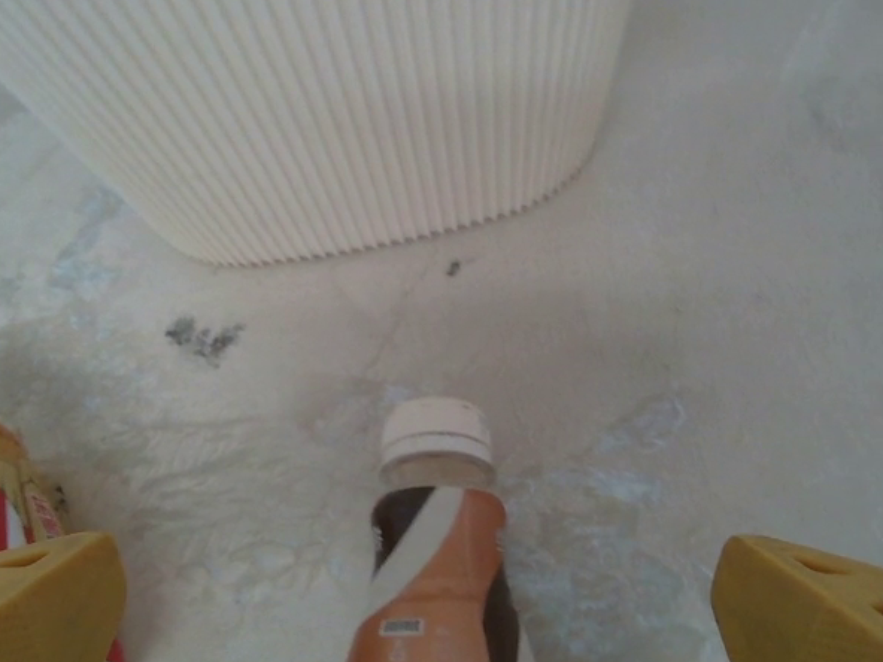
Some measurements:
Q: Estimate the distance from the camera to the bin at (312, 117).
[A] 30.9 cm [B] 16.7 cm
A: [B] 16.7 cm
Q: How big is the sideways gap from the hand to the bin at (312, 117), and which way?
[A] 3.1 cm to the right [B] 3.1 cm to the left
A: [B] 3.1 cm to the left
